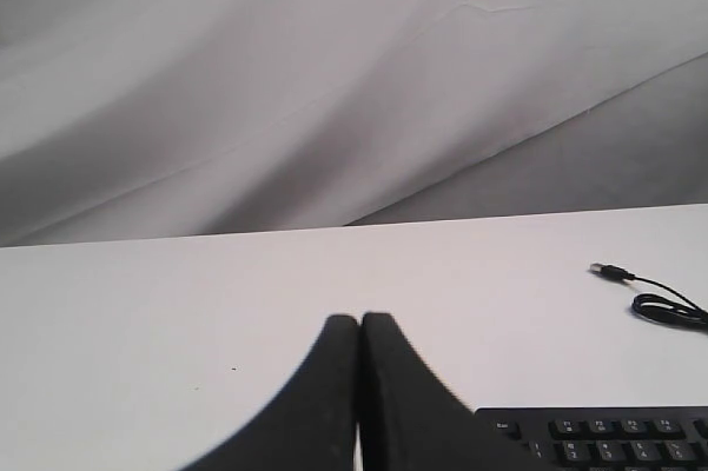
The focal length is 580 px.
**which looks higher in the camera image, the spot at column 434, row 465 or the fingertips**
the fingertips

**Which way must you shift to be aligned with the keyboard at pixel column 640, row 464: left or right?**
right

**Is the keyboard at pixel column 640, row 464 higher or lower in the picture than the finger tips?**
lower

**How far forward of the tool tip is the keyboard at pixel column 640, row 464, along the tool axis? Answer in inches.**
roughly 5.0 inches

